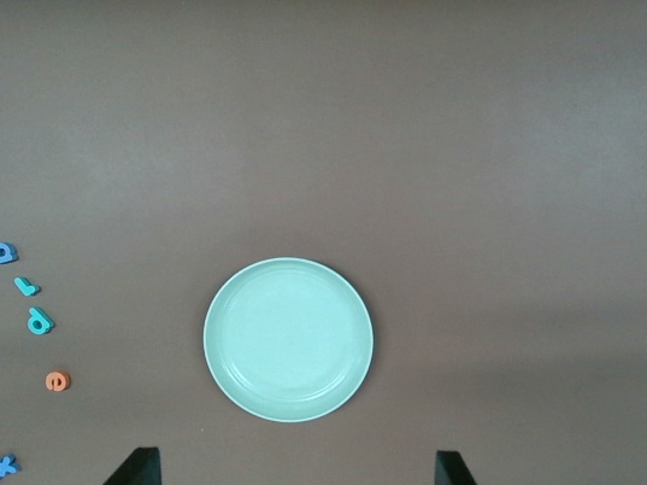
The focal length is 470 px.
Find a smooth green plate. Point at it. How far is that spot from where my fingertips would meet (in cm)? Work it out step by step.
Where the fingertips would meet: pixel (302, 461), depth: about 16.4 cm
Smooth green plate: pixel (288, 328), depth: about 56.2 cm
Ahead = object depth - fingertip depth = 56.2 - 16.4 = 39.8 cm
Right of the fingertips: about -4.3 cm
Down from the fingertips: about -1.5 cm
Total distance = sqrt(ahead^2 + right^2 + down^2) = sqrt(39.8^2 + (-4.3)^2 + (-1.5)^2) = 40.1 cm
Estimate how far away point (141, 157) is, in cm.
54.0
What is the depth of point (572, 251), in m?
0.54
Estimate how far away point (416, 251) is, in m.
0.55
